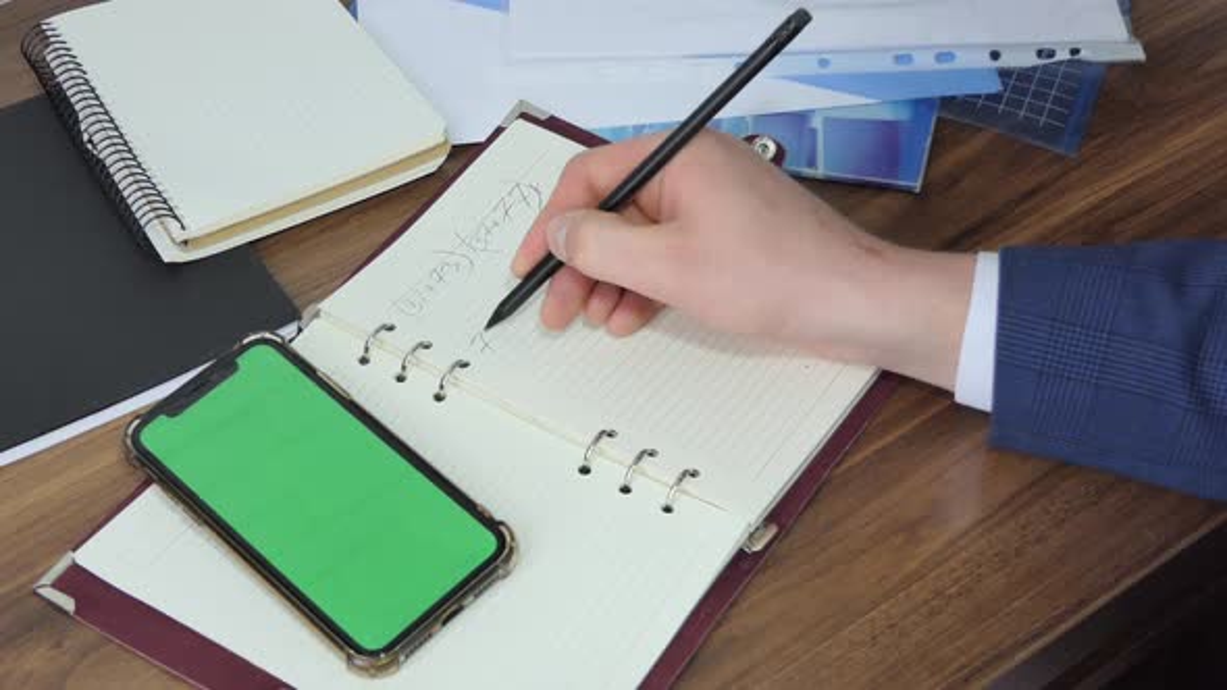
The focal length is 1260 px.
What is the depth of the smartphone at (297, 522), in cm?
72.1
